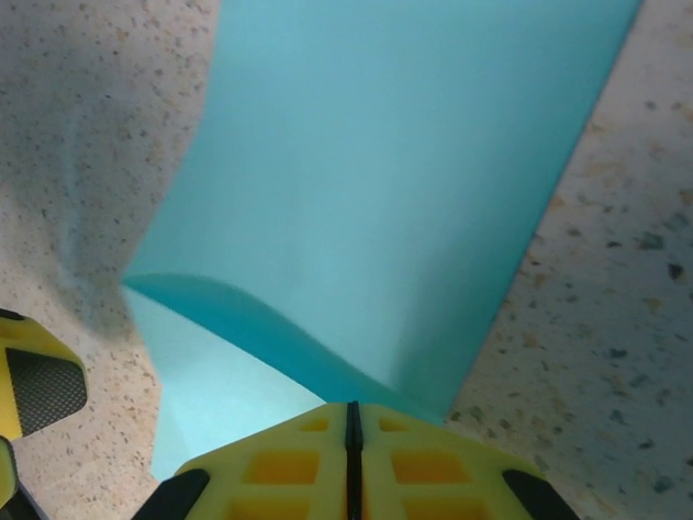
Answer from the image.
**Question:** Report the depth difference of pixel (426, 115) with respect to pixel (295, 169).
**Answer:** -2.1 centimeters

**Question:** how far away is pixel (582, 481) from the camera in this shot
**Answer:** 8.0 centimeters

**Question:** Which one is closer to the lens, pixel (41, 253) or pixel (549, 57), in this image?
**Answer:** Pixel (549, 57)

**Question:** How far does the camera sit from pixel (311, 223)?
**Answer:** 10.8 centimeters

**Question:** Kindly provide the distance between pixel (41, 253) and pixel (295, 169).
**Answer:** 16.5 centimeters

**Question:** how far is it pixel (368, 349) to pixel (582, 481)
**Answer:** 5.0 centimeters

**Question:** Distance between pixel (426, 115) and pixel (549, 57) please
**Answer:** 2.4 centimeters

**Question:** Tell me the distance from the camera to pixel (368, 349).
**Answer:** 10.3 centimeters

